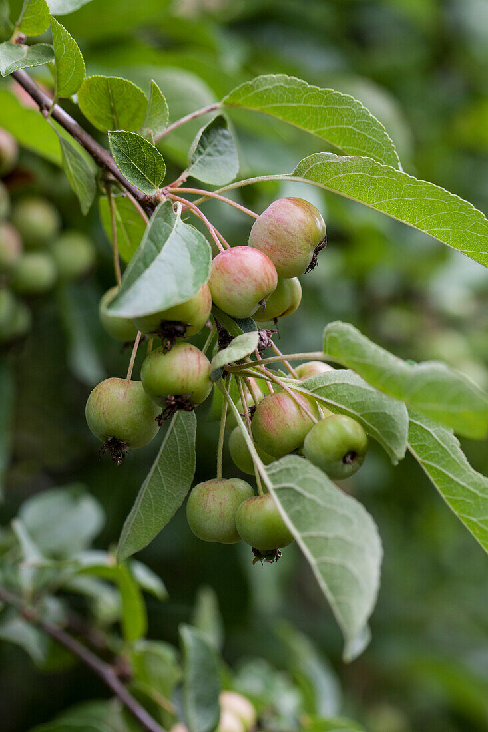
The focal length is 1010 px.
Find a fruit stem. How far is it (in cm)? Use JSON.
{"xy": [249, 428], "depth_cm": 36.0}
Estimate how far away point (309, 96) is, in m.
0.394
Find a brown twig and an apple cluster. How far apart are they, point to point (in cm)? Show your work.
Brown twig: at (80, 136), depth ≈ 38.5 cm
Apple cluster: at (259, 400), depth ≈ 37.9 cm
Difference in the image plane ≈ 12.1 cm
Depth difference = 38.5 − 37.9 = 0.6 cm
Total distance = √(difference in the image plane² + depth difference²) = √(12.1² + 0.6²) = 12.1 cm
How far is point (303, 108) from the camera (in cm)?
39.9
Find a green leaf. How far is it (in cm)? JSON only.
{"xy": [327, 538], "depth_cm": 30.7}
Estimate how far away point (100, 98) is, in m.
0.395
